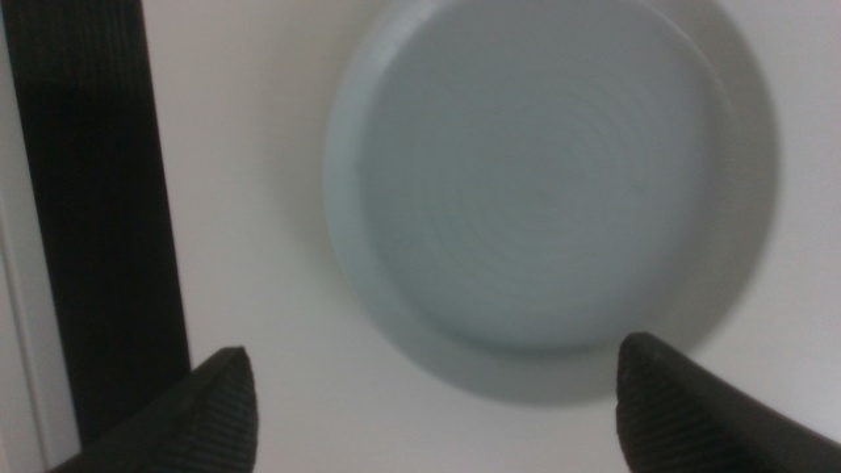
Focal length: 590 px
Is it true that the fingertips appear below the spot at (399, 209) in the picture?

yes

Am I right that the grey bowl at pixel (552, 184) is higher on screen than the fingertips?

yes

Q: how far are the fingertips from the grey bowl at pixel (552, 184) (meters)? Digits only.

0.156

